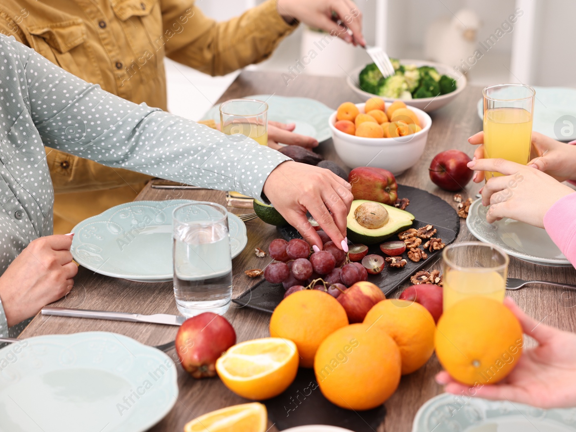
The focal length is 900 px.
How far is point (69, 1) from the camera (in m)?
1.566
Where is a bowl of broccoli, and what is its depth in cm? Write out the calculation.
Position in the image: (409, 84)
Edge pixels: (347, 81), (466, 85)
Span in the image = √((466 − 347)² + (85 − 81)²) = 119 px
Real span ≈ 21.8 cm
Distance = focal length × real span ÷ span in the image = 900 × 21.8 ÷ 119 = 164.9 cm
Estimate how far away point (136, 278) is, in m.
1.157
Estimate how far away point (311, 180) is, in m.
1.189
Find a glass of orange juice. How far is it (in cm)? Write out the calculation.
Position in the image: (245, 126)
Edge pixels: (240, 207), (245, 98)
Span in the image = √((245 − 240)² + (207 − 98)²) = 109 px
Real span ≈ 16.6 cm
Distance = focal length × real span ÷ span in the image = 900 × 16.6 ÷ 109 = 137.1 cm
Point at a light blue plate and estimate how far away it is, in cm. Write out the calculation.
Position in the image: (138, 240)
Edge pixels: (70, 248), (246, 231)
Span in the image = √((246 − 70)² + (248 − 231)²) = 177 px
Real span ≈ 24.4 cm
Distance = focal length × real span ÷ span in the image = 900 × 24.4 ÷ 177 = 124.1 cm
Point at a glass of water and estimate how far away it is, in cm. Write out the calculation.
Position in the image: (201, 259)
Edge pixels: (200, 202), (204, 312)
Span in the image = √((204 − 200)² + (312 − 202)²) = 110 px
Real span ≈ 13.1 cm
Distance = focal length × real span ÷ span in the image = 900 × 13.1 ÷ 110 = 107.2 cm
